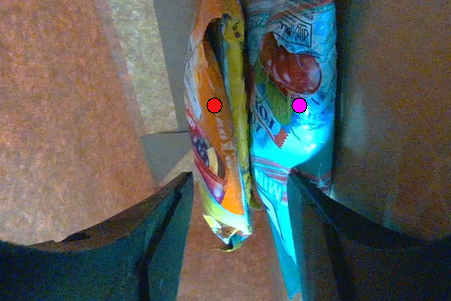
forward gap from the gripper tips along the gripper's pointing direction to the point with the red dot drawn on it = 0.021 meters
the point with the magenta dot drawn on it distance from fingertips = 0.054 meters
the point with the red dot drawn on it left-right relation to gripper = left
